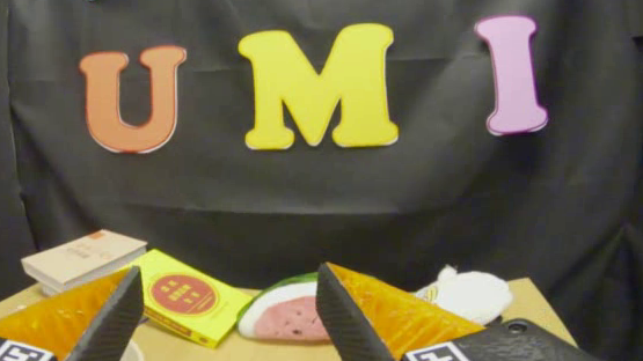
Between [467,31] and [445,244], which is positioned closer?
[467,31]

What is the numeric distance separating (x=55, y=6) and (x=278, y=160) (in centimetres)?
89.3

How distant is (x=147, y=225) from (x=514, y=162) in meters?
0.95

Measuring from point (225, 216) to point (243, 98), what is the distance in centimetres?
33.3

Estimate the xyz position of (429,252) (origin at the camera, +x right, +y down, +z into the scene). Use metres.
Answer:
(0.274, 0.216, 0.896)

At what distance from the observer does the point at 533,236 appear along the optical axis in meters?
0.88

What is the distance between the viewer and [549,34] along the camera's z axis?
0.75 metres

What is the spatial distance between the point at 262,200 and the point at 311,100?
0.962 feet

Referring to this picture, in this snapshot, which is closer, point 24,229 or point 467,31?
point 467,31

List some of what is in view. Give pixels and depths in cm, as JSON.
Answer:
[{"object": "black cloth wall", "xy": [300, 211], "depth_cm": 87.9}]

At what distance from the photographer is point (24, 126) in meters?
0.86

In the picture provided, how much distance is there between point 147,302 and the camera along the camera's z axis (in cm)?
60.3

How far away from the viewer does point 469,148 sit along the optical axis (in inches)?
32.75

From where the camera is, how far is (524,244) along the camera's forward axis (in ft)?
2.92

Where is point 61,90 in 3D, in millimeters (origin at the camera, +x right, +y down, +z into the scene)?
(-748, -269, 863)

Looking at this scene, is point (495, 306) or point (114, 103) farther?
point (114, 103)

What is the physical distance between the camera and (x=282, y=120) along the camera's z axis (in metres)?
0.84

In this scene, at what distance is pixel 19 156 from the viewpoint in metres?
0.89
